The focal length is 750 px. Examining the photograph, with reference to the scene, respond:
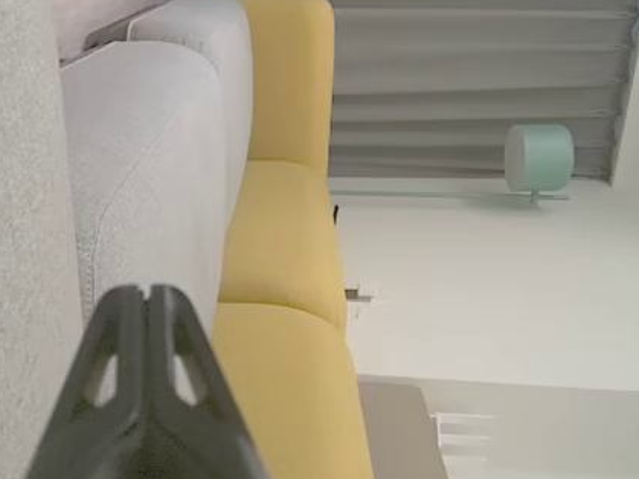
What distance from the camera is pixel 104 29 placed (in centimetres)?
187.4

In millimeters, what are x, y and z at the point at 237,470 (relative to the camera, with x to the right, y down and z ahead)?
(-8, 22, 72)

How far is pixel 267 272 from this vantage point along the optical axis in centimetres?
191.8

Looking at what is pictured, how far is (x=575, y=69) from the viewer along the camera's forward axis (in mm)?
3747

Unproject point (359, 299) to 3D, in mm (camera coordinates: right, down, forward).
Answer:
(120, 199, 2541)

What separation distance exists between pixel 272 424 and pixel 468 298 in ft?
4.56

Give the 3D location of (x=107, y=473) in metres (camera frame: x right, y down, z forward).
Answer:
(-0.021, 0.023, 0.071)

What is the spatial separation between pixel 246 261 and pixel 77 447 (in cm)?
189.2

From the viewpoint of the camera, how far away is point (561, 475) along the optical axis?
2196mm

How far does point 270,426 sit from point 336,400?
185 mm

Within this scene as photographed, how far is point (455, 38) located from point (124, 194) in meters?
3.18

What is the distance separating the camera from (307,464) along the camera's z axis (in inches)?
49.41

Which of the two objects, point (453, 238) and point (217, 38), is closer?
point (217, 38)

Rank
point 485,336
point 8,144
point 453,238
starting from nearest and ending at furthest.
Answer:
point 8,144 < point 485,336 < point 453,238

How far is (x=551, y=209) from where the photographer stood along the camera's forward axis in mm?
3495

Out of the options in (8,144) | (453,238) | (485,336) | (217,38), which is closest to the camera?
(8,144)

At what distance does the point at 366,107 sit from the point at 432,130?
33.2 centimetres

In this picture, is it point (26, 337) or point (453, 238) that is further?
point (453, 238)

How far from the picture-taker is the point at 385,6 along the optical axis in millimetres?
3591

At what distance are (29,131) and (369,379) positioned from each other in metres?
1.85

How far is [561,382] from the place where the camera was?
214.0 cm

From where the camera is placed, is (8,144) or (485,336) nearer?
(8,144)

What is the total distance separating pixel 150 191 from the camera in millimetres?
796
